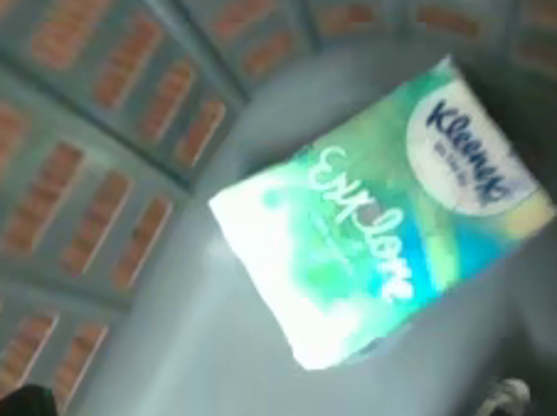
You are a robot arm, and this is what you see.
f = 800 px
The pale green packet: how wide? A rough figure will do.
about 48 millimeters

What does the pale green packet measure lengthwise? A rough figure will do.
about 71 millimeters

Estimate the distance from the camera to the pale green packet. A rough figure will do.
about 193 millimeters

